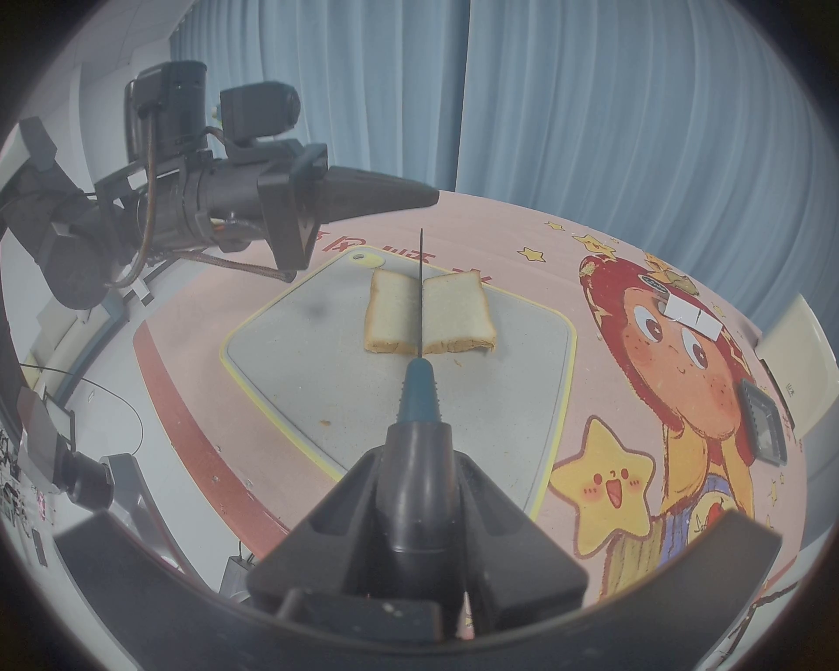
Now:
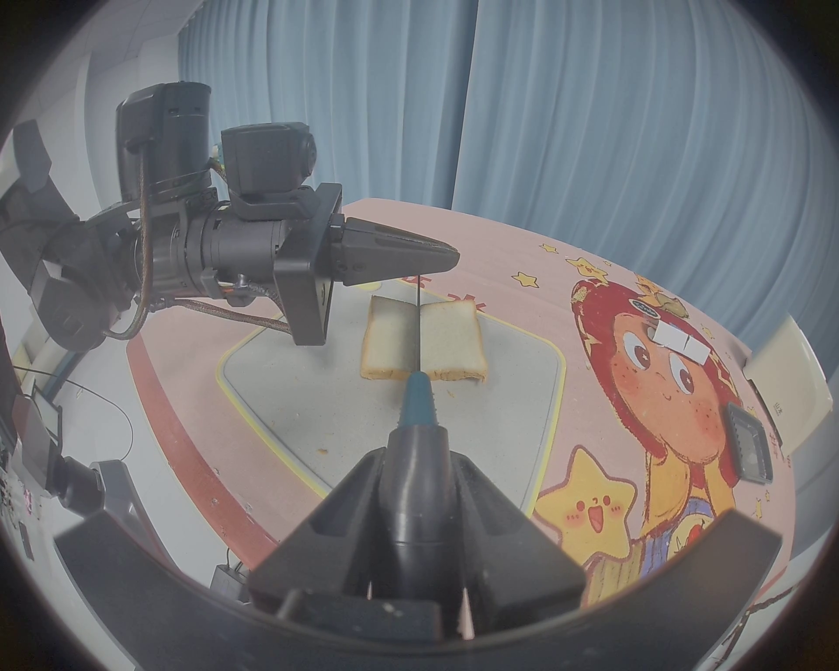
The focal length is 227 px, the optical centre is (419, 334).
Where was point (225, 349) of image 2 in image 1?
[229, 330]
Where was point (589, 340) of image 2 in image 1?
[599, 312]
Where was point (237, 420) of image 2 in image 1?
[240, 397]
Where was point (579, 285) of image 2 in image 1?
[586, 260]
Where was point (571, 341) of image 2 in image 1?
[581, 312]
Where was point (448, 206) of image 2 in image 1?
[452, 188]
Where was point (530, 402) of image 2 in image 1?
[541, 371]
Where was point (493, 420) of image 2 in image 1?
[502, 389]
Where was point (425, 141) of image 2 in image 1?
[425, 127]
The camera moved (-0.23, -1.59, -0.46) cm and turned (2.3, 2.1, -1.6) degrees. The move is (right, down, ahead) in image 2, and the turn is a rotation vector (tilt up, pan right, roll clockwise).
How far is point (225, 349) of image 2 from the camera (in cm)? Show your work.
Same point in image 1: (229, 330)
Lens distortion: too large to triangulate
Estimated depth: about 17.5 cm
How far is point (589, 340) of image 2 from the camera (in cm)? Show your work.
Same point in image 1: (599, 312)
Lens distortion: too large to triangulate
Estimated depth: about 20.8 cm
